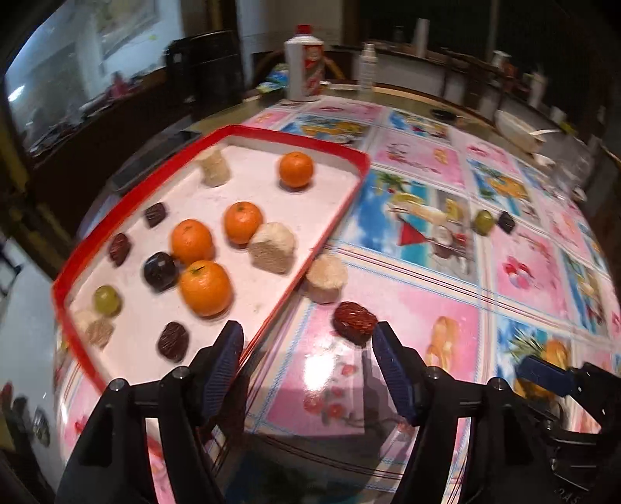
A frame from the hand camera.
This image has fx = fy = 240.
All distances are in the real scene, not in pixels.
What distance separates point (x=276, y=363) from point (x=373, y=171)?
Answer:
227 mm
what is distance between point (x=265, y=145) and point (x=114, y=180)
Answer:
246 mm
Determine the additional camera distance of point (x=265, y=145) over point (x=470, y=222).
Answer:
60 mm
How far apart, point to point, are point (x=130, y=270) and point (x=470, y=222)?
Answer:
340 mm
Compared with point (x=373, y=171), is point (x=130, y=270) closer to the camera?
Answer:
yes
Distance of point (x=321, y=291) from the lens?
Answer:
147 mm
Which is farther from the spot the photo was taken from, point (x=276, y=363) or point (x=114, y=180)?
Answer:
point (x=114, y=180)
